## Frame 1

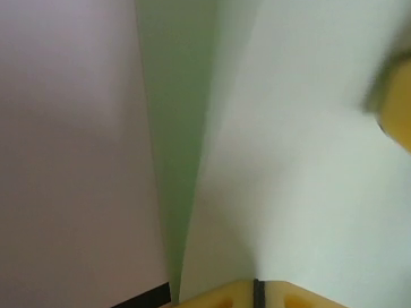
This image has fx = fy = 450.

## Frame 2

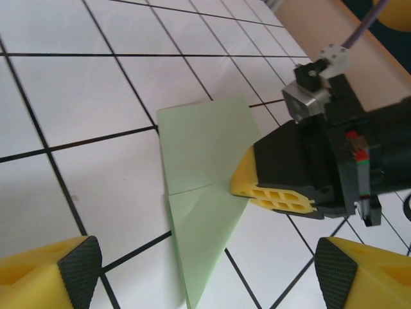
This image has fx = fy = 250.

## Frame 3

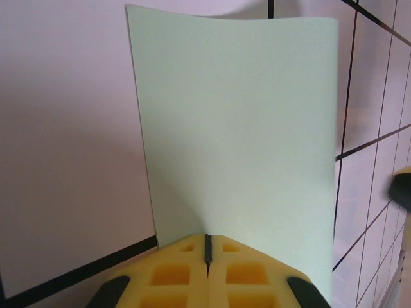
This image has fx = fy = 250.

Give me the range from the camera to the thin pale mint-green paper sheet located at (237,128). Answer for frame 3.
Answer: Depth: 100 millimeters.
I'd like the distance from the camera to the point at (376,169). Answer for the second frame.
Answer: Maybe 142 millimeters.
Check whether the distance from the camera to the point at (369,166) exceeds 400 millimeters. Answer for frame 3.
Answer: no
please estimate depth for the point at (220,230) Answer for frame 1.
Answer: It's about 88 millimeters away.
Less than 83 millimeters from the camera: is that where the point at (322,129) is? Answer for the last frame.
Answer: no
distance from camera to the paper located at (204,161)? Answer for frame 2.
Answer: The depth is 270 millimeters.
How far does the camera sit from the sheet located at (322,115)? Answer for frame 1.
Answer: I'd estimate 101 millimeters.
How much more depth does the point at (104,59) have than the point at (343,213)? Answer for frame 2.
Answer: By about 101 millimeters.
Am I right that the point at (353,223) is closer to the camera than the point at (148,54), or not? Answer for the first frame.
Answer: no
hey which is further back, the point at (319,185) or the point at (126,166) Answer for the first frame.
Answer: The more distant is the point at (319,185).
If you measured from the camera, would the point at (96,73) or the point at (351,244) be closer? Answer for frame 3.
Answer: The point at (96,73) is closer.
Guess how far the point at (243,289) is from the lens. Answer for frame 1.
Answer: Approximately 86 millimeters.
